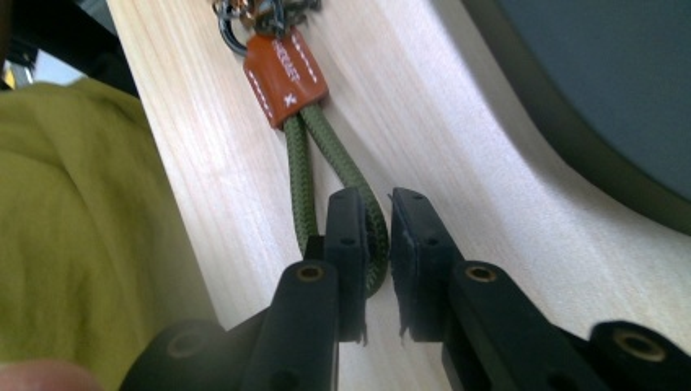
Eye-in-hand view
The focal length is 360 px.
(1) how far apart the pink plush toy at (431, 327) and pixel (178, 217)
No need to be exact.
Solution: I can't spot any pink plush toy.
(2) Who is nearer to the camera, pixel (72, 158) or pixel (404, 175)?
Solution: Pixel (404, 175), I think.
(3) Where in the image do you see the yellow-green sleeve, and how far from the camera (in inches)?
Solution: (72, 228), 8 inches
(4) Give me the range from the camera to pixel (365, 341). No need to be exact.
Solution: Looks like 5 inches.
